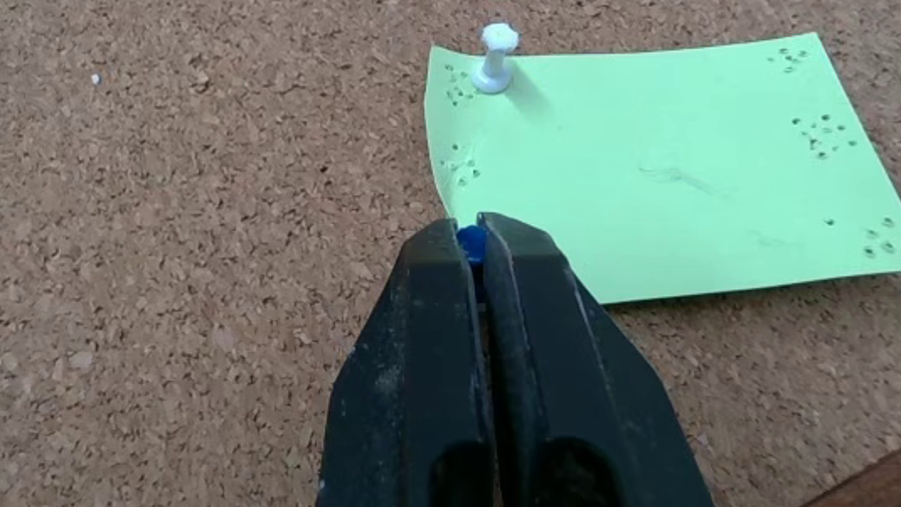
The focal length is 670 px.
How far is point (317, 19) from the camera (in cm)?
13.5
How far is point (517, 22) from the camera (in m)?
0.13
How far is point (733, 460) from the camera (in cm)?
9.4
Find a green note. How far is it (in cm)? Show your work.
Position in the image: (667, 177)
Endpoints: (434, 179), (881, 163)
Size in pixels = sqrt((881 - 434)^2 + (179 - 163)^2) = 447 px
True size ≈ 7.9 cm
Distance = focal length * true size / size in pixels = 670 * 7.9 / 447 = 11.8 cm
